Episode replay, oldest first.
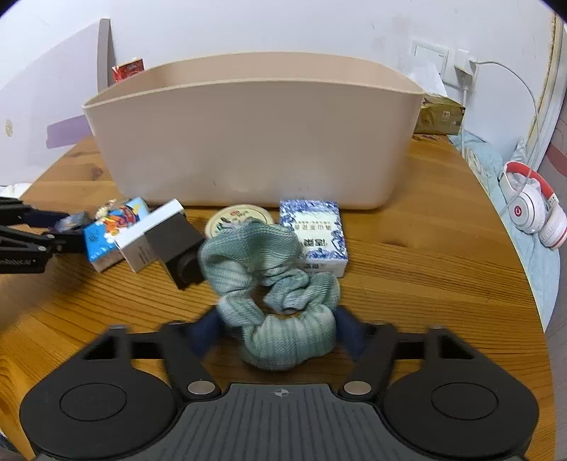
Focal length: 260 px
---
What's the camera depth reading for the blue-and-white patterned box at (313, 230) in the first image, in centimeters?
18.4 cm
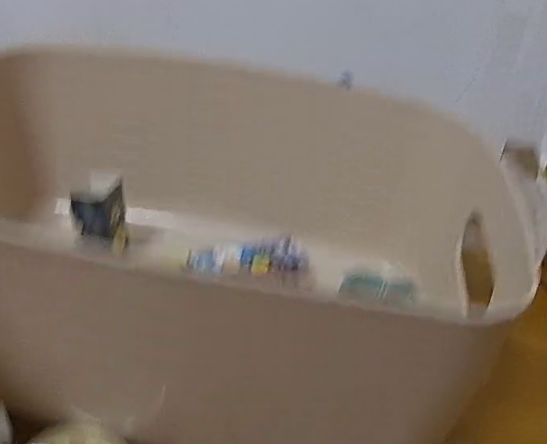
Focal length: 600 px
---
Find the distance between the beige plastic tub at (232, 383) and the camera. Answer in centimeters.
20.1 cm
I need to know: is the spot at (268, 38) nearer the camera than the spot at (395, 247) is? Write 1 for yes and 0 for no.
0
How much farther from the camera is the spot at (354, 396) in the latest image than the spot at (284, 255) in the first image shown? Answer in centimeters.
5.8 cm
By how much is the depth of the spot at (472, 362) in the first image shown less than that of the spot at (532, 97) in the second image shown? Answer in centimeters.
50.2 cm
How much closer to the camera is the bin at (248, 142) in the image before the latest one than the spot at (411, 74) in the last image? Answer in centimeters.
41.7 cm
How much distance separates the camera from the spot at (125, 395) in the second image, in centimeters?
21.6 cm
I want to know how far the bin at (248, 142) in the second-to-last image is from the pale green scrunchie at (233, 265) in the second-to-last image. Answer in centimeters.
9.3 cm
